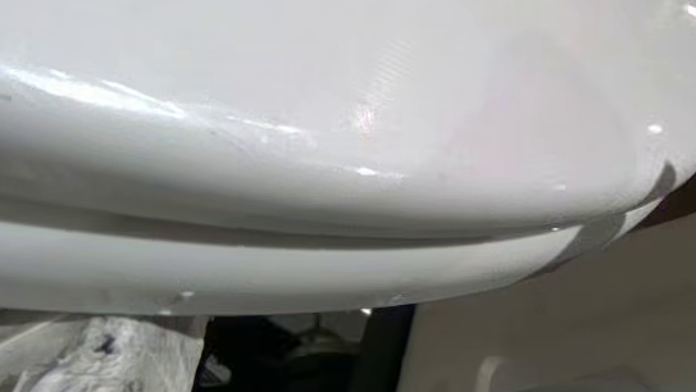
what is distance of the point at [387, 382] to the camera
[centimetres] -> Roughly 43.4cm
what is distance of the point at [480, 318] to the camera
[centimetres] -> Roughly 42.1cm
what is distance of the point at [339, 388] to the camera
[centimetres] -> Roughly 49.9cm
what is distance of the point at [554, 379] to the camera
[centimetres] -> Roughly 37.1cm
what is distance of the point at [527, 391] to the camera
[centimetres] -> Roughly 38.2cm
